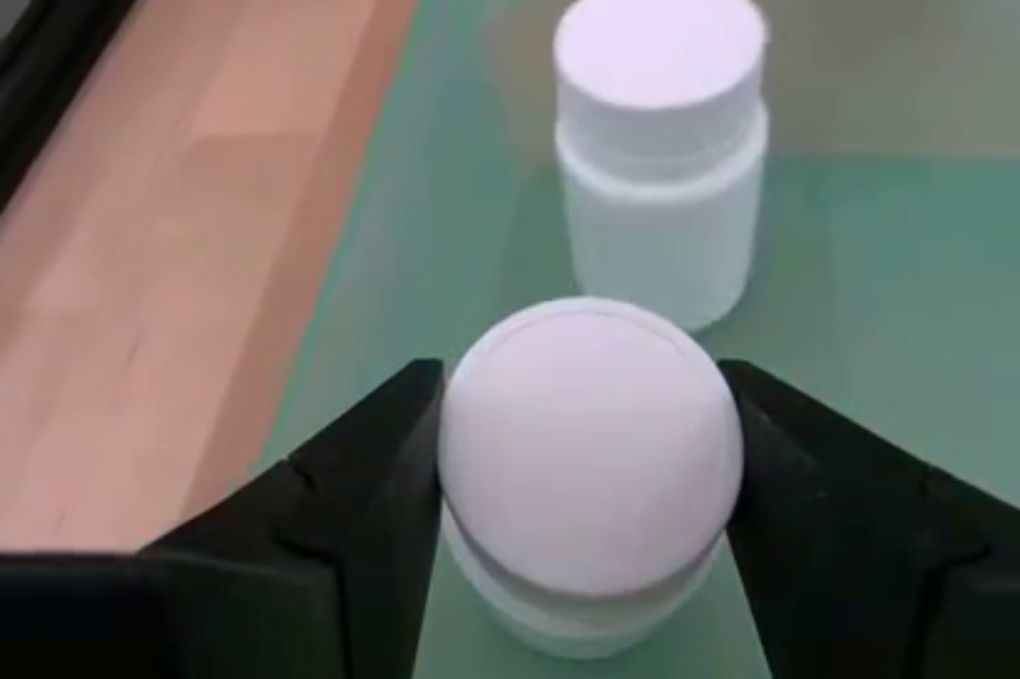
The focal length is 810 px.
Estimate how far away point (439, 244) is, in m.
0.209
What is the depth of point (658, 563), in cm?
8.7
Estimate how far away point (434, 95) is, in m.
0.238
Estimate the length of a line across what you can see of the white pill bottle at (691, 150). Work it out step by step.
Physical span ~ 3.8 cm
Opposite edges: (556, 150), (765, 150)
Span in the image = 765 - 556 = 209 px
